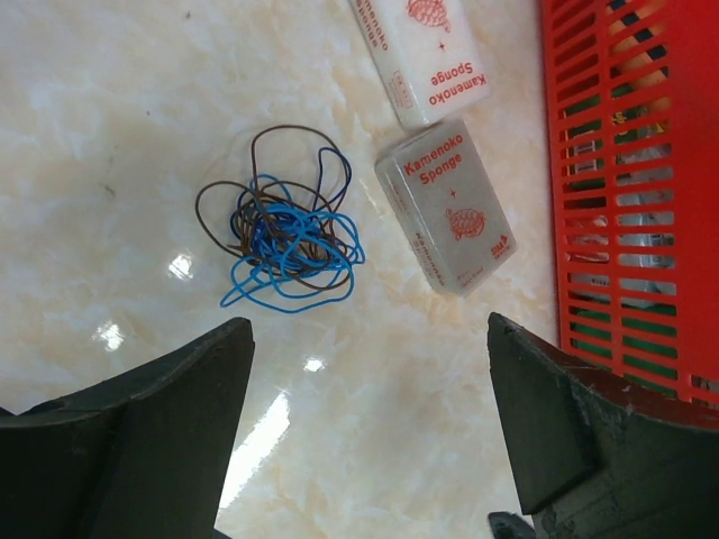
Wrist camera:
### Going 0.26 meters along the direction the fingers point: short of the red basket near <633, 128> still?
Nope

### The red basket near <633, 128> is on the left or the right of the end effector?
Right

